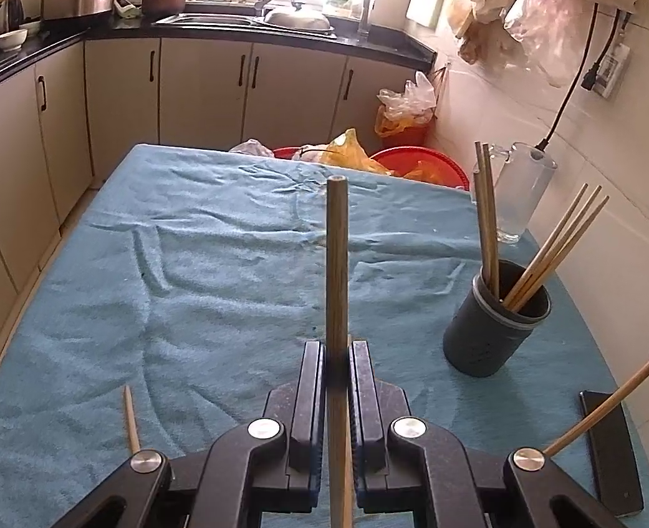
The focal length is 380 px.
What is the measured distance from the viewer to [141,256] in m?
0.40

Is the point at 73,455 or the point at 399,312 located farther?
the point at 399,312

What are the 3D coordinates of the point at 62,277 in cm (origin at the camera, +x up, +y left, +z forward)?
(-1.7, 28.7, 34.8)

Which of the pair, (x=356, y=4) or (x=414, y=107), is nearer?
(x=414, y=107)

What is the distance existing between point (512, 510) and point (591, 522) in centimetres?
1.7

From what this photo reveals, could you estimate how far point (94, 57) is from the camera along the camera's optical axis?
1189mm

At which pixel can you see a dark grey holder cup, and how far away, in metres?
(495,331), 0.325 metres

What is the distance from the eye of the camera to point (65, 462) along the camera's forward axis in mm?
218

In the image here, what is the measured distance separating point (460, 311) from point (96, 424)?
352 millimetres

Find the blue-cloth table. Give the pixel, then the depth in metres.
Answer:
[190,274], 0.397 metres

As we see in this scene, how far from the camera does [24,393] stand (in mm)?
244

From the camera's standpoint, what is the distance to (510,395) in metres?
0.36

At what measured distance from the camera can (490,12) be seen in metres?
0.78

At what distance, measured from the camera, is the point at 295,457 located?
2.87 inches

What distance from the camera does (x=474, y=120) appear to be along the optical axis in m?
1.04

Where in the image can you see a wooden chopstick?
(336, 262)

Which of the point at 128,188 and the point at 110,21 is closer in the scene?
the point at 128,188

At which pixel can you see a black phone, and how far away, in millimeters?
(611, 452), 296 millimeters

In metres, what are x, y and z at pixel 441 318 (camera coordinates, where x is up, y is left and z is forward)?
(-0.063, -0.135, 0.425)

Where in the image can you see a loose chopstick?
[131, 418]

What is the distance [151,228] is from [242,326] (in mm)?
183

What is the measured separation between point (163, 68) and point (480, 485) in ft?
5.27
